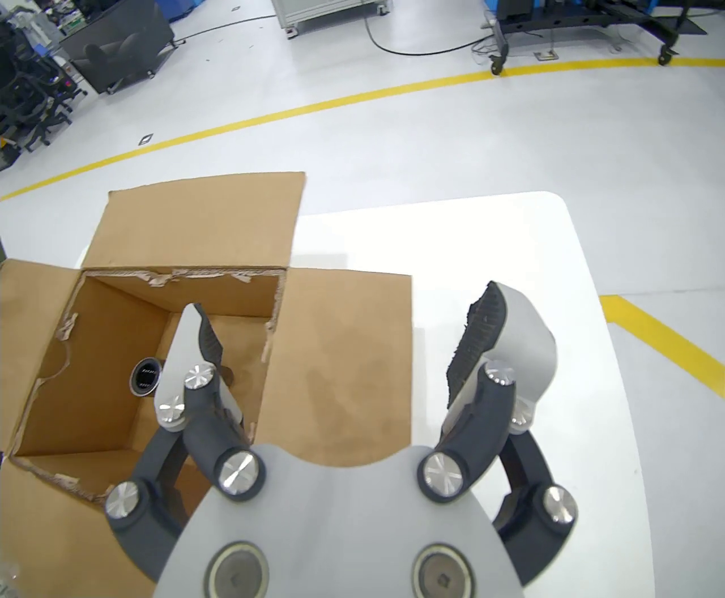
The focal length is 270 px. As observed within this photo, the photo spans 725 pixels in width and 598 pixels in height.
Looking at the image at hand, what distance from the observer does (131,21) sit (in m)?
2.216

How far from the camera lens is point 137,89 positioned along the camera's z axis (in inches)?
103.26

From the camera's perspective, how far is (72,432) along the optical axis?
12.34 inches

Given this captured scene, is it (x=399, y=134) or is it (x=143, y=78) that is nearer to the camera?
(x=399, y=134)

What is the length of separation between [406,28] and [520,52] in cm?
91.0

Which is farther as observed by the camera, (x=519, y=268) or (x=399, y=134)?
(x=399, y=134)

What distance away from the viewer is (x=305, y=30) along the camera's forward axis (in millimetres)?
2268

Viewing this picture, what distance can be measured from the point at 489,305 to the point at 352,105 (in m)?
1.947

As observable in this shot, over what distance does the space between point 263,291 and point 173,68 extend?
3702 mm

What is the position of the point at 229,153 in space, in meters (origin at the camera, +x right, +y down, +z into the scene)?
(-0.818, -0.895, 1.750)

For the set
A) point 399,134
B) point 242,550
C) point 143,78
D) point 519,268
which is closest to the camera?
point 242,550

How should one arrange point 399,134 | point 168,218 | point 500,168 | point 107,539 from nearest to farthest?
point 107,539 < point 168,218 < point 500,168 < point 399,134

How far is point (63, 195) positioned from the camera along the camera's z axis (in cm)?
207.7

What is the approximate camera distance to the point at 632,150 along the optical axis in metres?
1.076

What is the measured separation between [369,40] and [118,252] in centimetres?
251.0

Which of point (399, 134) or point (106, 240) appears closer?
point (106, 240)

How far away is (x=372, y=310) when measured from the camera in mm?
233

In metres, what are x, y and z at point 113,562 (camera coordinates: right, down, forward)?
(-0.191, 0.220, 0.186)

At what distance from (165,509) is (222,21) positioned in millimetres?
4539

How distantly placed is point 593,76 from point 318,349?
2.145 metres

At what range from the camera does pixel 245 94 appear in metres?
2.024

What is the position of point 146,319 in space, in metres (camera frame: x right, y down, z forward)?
(-0.331, 0.049, 0.422)

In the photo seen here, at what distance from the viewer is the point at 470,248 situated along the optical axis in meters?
0.404
